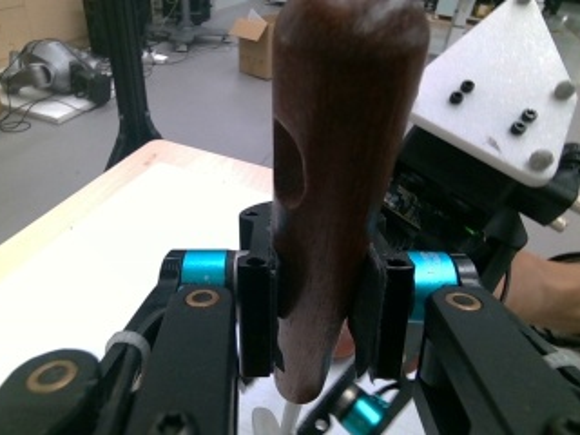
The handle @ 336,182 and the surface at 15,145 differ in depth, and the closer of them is the handle @ 336,182.
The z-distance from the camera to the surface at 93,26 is 2.83 m.
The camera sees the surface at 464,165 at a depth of 0.13 m.
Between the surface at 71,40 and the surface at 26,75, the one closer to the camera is the surface at 26,75.
